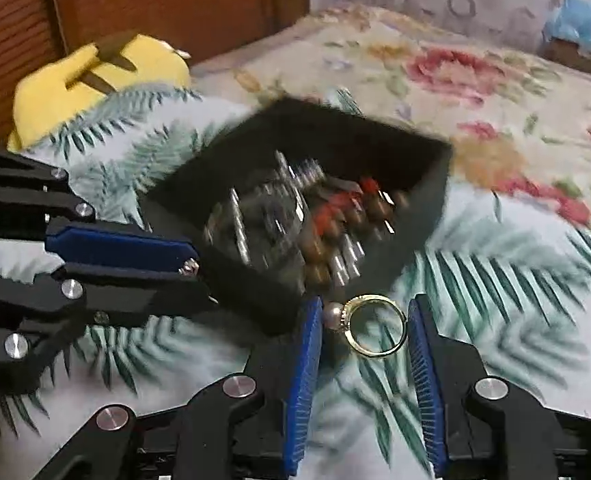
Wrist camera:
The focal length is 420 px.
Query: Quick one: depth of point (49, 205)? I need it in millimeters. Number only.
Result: 143
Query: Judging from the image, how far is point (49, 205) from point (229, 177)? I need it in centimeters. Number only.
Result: 14.1
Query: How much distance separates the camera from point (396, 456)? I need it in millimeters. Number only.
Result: 163
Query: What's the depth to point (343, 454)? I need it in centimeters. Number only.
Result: 16.8
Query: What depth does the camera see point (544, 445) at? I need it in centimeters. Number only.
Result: 5.9
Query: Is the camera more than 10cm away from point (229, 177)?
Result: Yes.
